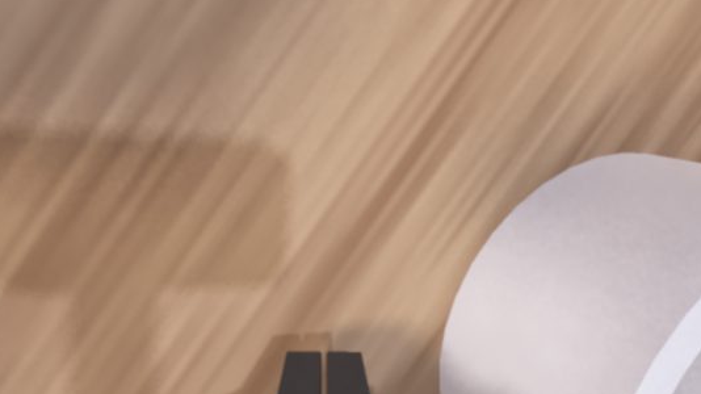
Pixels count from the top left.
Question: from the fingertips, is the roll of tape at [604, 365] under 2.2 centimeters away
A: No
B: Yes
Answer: A

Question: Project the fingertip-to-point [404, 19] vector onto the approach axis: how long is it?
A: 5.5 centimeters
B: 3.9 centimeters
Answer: B

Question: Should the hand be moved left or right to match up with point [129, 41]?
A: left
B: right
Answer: A

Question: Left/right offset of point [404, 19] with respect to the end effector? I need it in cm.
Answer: 1.4 centimeters to the right.

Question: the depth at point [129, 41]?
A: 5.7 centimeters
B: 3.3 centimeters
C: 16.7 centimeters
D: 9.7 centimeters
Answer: D

